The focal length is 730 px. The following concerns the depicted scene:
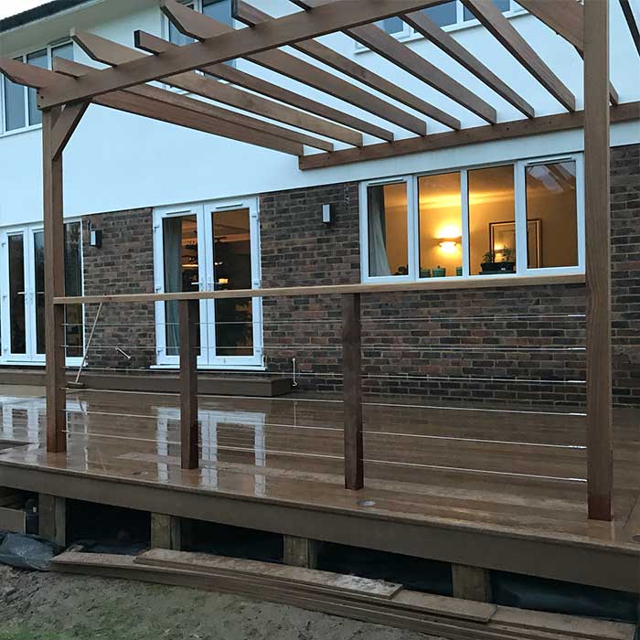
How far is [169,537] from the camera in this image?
156 inches

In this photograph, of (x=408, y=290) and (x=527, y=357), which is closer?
(x=408, y=290)

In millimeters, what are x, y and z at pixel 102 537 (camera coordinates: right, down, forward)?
(-1383, 1383, 4633)

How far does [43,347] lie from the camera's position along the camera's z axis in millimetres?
9656

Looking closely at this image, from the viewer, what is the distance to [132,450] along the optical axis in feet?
15.8

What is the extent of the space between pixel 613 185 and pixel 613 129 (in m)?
0.44

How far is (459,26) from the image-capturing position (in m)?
6.58

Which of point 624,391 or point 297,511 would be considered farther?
point 624,391

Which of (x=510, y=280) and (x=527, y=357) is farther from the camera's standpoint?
(x=527, y=357)

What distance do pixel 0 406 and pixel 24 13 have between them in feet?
16.0

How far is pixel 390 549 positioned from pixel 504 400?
11.3 ft

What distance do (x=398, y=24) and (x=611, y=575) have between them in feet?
18.6

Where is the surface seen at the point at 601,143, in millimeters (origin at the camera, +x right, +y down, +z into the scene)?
(1138, -716, 2943)

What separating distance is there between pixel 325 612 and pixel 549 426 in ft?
8.37

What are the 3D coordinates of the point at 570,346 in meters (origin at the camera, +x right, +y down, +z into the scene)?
(2.09, 0.22, 6.07)

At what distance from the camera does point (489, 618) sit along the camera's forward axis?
284 cm

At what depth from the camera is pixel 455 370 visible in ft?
21.6

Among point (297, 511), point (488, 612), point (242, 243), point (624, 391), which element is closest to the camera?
point (488, 612)

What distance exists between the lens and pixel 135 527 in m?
4.81

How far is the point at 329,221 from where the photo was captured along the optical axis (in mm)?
7199

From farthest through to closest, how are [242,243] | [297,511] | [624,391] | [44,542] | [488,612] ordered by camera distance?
[242,243] > [624,391] > [44,542] > [297,511] > [488,612]

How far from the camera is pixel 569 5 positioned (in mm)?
3619

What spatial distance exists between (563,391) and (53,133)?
4410mm
